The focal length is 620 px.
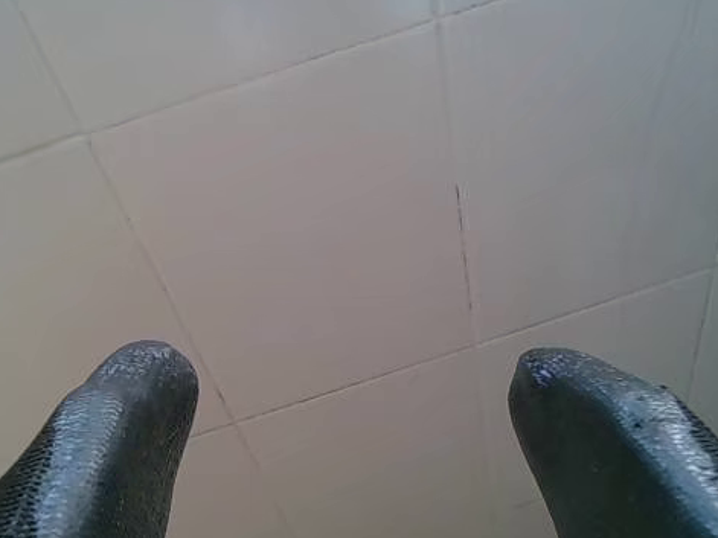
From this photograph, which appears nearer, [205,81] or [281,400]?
[205,81]

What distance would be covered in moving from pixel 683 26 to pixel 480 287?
197 millimetres

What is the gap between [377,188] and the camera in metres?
0.383

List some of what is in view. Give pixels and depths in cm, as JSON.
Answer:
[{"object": "tiled wall", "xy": [311, 197], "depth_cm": 37.5}]

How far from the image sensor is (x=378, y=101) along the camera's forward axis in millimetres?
350

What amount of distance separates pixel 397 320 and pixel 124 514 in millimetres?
395

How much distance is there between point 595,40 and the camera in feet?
1.189

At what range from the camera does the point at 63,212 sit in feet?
1.110

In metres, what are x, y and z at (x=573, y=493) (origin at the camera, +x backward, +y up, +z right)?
(-0.083, -0.030, 0.028)

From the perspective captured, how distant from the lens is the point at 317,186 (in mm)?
372

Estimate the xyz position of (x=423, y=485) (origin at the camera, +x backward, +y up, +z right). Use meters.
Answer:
(-0.590, -0.207, 0.061)

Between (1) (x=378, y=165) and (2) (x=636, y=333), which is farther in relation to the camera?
(2) (x=636, y=333)

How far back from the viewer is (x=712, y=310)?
0.538 meters

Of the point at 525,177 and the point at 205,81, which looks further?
the point at 525,177

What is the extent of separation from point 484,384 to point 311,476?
17.0cm

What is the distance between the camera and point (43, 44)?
0.287 m

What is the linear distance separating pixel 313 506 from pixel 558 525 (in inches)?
20.43

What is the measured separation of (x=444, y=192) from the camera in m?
0.398
